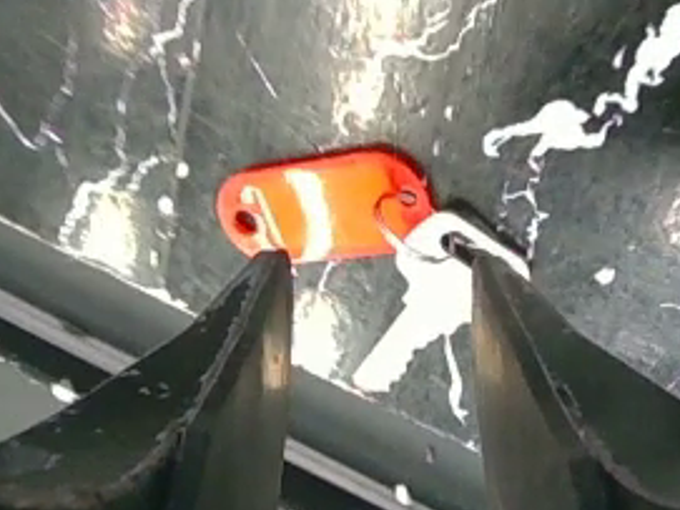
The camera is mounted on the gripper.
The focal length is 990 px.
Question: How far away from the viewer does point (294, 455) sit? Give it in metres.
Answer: 0.250 meters

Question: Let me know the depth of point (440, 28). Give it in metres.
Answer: 0.173 meters

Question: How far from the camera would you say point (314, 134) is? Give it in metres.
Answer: 0.196 meters

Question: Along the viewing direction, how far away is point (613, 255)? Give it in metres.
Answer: 0.179 meters

